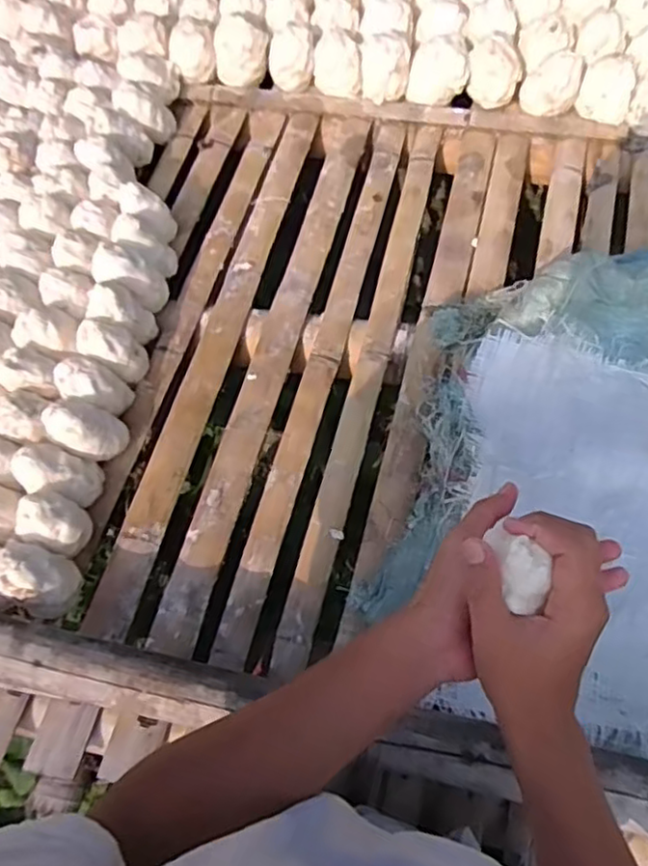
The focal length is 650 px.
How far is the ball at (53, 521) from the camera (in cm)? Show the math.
Opposite edges: (16, 508), (90, 536)
Real size ≈ 8.7 cm
Size in pixels = √((90 − 16)² + (536 − 508)²) = 79 px
Depth = focal length × real size ÷ size in pixels = 650 × 8.7 ÷ 79 = 71.6 cm
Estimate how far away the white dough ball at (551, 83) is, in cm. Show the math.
Opposite edges: (554, 53), (554, 117)
Real size ≈ 9.9 cm
Size in pixels = 117 − 53 = 64 px
Depth = focal length × real size ÷ size in pixels = 650 × 9.9 ÷ 64 = 100.5 cm
